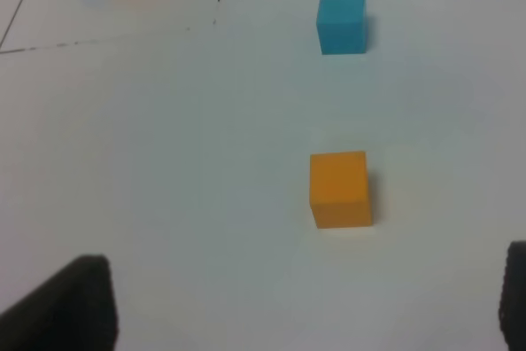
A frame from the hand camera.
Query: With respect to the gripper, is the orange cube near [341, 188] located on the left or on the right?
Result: right
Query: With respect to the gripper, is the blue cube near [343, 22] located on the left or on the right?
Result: right
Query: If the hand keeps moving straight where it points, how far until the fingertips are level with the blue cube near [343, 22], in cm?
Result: 36.0
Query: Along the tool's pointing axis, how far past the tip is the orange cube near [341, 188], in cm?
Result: 22.3
